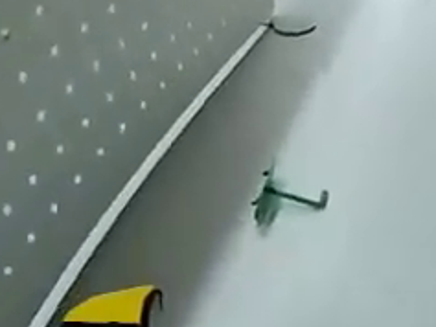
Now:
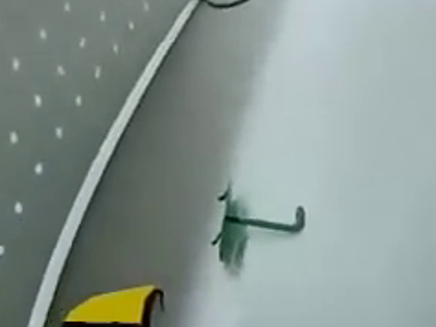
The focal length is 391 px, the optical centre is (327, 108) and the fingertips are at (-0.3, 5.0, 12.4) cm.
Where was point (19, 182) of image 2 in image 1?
[83, 159]
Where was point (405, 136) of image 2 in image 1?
[424, 150]
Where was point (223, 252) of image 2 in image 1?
[258, 215]
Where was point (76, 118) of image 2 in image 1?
[138, 118]
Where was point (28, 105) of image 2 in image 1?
[101, 100]
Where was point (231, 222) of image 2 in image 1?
[268, 193]
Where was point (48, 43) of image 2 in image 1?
[125, 50]
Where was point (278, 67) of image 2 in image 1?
[328, 87]
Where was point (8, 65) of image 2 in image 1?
[89, 65]
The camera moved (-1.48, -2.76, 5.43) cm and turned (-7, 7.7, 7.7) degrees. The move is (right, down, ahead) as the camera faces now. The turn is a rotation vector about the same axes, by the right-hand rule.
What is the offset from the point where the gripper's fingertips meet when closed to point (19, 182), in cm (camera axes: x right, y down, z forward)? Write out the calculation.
Match in image 1: (83, 159)
Lens distortion: too large to triangulate
Depth by eye ≈ 15.1 cm
Right of the camera ≈ -15.8 cm
Down from the camera ≈ 3.8 cm
From the fingertips = (right, down, depth) − fingertips = (-15.8, 3.8, 15.1) − (-0.3, 5.0, 12.4) = (-15.5, -1.2, 2.7) cm
Would the fingertips close on that exact spot? no
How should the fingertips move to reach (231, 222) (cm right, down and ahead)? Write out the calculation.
Match in image 1: (268, 193)
Lens distortion: small
With the camera's turn undone = (268, 193) rotated by (7, -7.7, -7.7) degrees = (224, 156)
Disparity in y = 156 − 222 = -66 px
Pixels from centre = 156 − 108 = 48 px
Depth = (focal length × move down − pixels from centre × move ahead) ÷ disparity = (391 × (-2.76) − 48 × 5.43) ÷ (-66) = (-1079.16 − 260.64) ÷ (-66) = -1339.8 ÷ (-66) = 20.3 cm
Right of the camera ≈ -5.3 cm
Down from the camera ≈ 6.3 cm
From the fingertips = (right, down, depth) − fingertips = (-5.3, 6.3, 20.3) − (-0.3, 5.0, 12.4) = (-5.0, 1.3, 7.9) cm
Would the fingertips close on that exact spot? no
